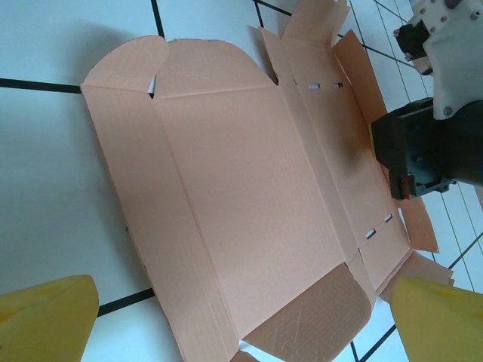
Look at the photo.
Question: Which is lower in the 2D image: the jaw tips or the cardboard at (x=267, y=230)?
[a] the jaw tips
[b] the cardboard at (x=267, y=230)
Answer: a

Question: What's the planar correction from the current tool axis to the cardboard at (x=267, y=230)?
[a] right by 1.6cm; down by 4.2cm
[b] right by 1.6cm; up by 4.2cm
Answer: a

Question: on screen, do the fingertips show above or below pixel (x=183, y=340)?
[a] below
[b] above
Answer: b

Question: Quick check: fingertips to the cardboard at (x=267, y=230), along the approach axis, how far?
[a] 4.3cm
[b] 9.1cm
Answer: b

